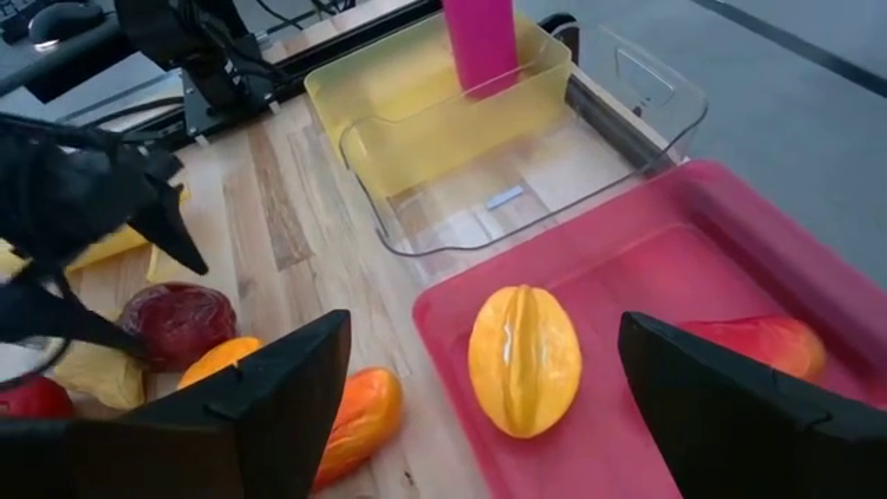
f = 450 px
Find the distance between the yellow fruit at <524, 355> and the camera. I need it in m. 0.288 m.
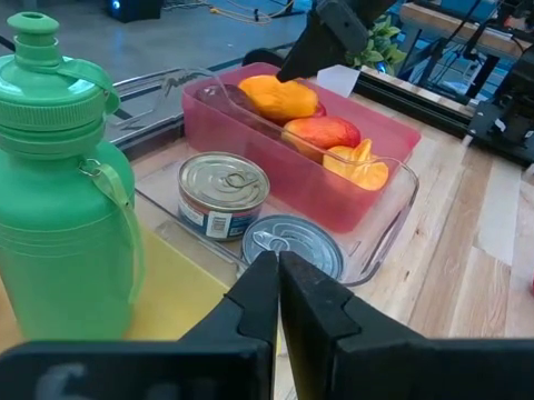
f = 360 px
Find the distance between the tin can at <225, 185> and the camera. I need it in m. 0.339 m.
